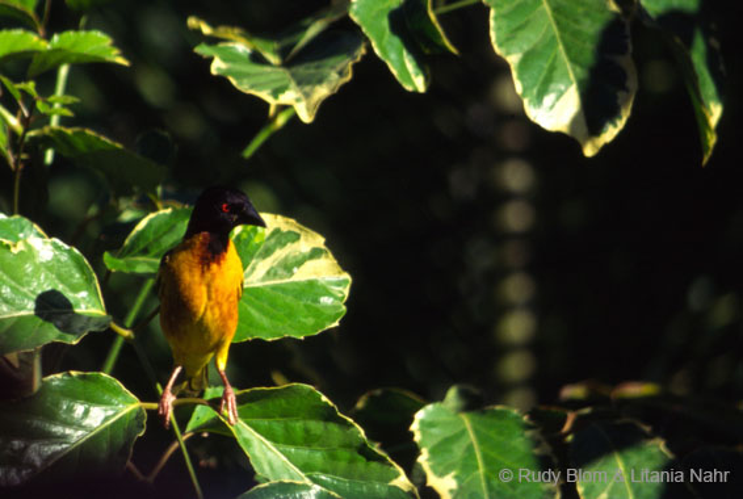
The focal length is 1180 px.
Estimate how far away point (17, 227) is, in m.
0.581
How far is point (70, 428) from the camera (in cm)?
57.0
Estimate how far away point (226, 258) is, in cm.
62.2
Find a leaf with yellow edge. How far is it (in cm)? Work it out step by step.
Location: (292, 72)
Opposite edges: (212, 72), (351, 67)
Span in the image = √((351 - 212)² + (72 - 67)²) = 139 px
Real span ≈ 7.5 cm
Depth = focal length · real span / span in the image = 1180 · 7.5 / 139 = 63.7 cm
